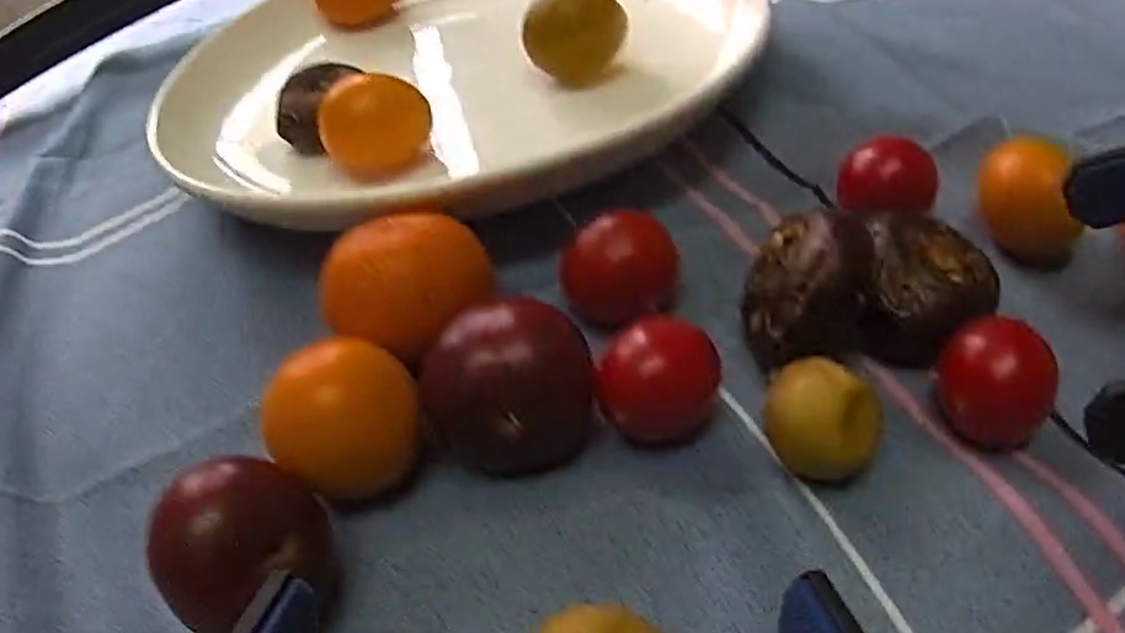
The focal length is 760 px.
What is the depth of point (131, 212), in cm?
28.8
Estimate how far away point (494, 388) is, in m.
0.16
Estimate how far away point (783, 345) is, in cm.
16.7
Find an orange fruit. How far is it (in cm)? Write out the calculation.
Position in the image: (341, 405)
Edge pixels: (276, 370), (415, 463)
Size in pixels = sqrt((415 - 276)^2 + (463 - 370)^2) = 167 px
Actual size: about 3.8 cm
Distance = focal length * actual size / size in pixels = 760 * 3.8 / 167 = 17.3 cm
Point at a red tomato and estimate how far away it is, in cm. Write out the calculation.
Position in the image: (662, 366)
Edge pixels: (659, 315), (659, 443)
Size in pixels = 443 - 315 = 128 px
Actual size: about 2.9 cm
Distance = focal length * actual size / size in pixels = 760 * 2.9 / 128 = 17.2 cm
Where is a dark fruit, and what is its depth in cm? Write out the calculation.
Position in the image: (505, 383)
Edge pixels: (507, 298), (507, 474)
Size in pixels = 474 - 298 = 176 px
Actual size: about 3.9 cm
Distance = focal length * actual size / size in pixels = 760 * 3.9 / 176 = 16.8 cm
